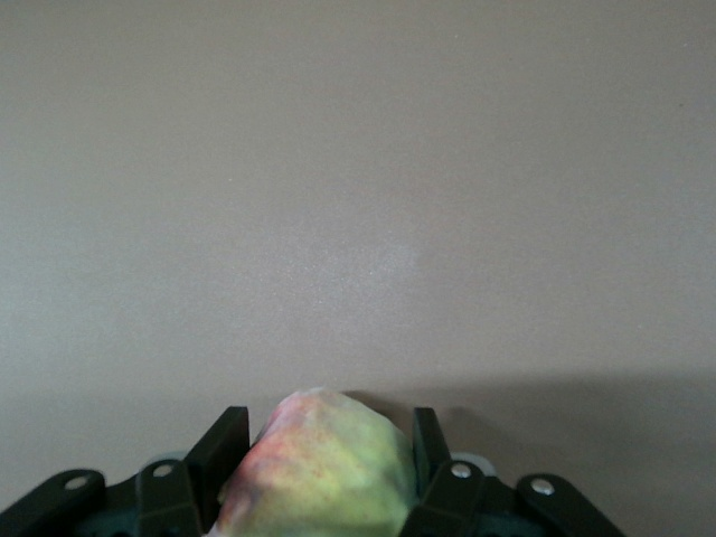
(1) Can you tell how far the surface at [284, 121] is from the camera? (in inches) Roughly is fine. Tell me briefly.
Solution: About 8 inches.
(2) Can you tell how far the surface at [194, 518] is from the camera? (in inches) Roughly is fine. Tell me briefly.
Solution: Estimated at 4 inches.
(3) Judge whether the surface at [347, 368] lies more than 3 inches away from the camera.
Solution: yes
(4) Say the depth of the surface at [13, 283]. (in inches) Roughly is fine. Tell me briefly.
Solution: Its depth is about 9 inches.
(5) Where along the depth axis is the surface at [394, 167], counting from the camera? (in inches) Roughly is fine. Tell me briefly.
Solution: About 8 inches from the camera.
(6) Which one is farther, camera-wise: the surface at [382, 514] or the surface at [59, 257]? Tell me briefly.
Solution: It would be the surface at [59, 257].
